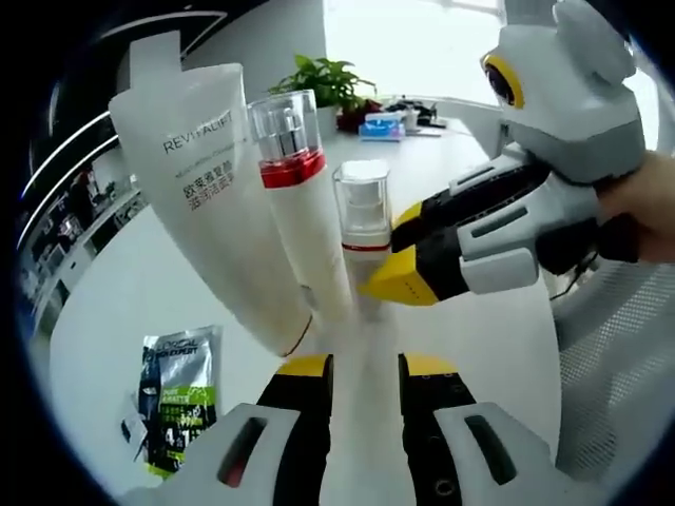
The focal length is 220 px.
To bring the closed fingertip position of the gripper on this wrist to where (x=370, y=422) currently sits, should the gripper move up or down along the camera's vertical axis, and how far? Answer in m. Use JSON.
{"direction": "down", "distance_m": 0.056}

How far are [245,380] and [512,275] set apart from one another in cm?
18.7

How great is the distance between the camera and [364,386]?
0.139 meters

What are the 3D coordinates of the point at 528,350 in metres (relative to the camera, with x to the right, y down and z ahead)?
(0.143, 0.076, 0.135)

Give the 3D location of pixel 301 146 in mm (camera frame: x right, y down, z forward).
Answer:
(-30, -61, 105)

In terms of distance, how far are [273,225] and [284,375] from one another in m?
0.070

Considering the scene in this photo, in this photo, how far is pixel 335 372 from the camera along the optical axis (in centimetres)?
14.8

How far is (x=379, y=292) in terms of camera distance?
126mm

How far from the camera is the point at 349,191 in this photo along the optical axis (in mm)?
100

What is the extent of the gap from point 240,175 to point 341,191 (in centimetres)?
4.7

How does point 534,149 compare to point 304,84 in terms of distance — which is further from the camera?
point 304,84

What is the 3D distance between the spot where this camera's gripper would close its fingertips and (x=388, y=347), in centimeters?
4.7

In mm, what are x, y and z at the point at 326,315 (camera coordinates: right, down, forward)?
(-26, 45, 175)

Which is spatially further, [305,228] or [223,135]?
[305,228]

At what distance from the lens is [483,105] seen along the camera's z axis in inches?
55.09

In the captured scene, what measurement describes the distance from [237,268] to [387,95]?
214.5 centimetres

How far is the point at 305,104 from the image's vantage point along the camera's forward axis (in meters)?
0.098

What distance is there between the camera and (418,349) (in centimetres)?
15.6

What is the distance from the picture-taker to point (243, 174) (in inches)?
2.95

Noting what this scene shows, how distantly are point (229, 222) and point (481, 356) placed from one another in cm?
18.2

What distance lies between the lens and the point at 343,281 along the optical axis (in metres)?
0.170

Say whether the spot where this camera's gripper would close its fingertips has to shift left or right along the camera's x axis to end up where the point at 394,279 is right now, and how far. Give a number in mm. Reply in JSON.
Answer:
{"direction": "right", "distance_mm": 21}

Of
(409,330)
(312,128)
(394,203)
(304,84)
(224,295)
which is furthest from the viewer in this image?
(304,84)

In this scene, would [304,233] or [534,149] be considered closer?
[534,149]

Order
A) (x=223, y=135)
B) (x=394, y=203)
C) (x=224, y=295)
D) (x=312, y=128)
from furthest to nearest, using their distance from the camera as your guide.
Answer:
(x=394, y=203)
(x=312, y=128)
(x=224, y=295)
(x=223, y=135)

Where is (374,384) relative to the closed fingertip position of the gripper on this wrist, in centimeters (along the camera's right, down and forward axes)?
(1.4, 3.6, 1.5)

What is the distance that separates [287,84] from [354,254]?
87.2cm
